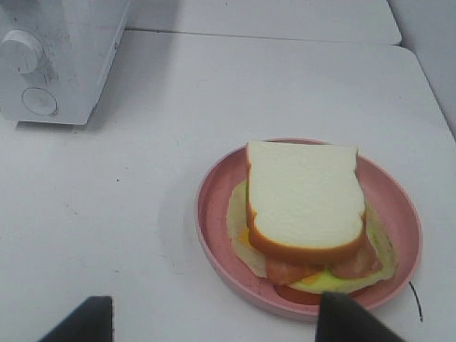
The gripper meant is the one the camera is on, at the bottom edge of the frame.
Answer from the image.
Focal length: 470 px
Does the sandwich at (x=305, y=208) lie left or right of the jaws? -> Right for the sandwich at (x=305, y=208).
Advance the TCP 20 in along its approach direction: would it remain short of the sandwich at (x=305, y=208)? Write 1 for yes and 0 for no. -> 0
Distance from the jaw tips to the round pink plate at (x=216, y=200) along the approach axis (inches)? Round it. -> The round pink plate at (x=216, y=200): 13 in.
